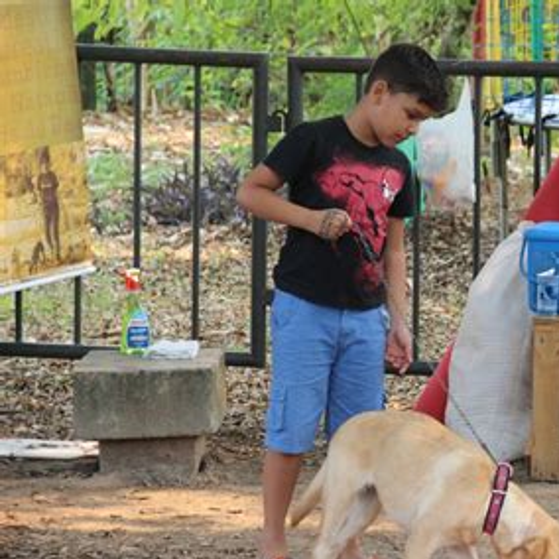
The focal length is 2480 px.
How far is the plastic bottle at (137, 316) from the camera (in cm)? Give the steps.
Opposite edges: (139, 269), (134, 354)
Real size ≈ 35.3 cm
Apparent size = √((139 - 134)² + (354 - 269)²) = 85 px
Distance from the camera = focal length · real size / apparent size = 2480 · 35.3 / 85 = 1029.9 cm
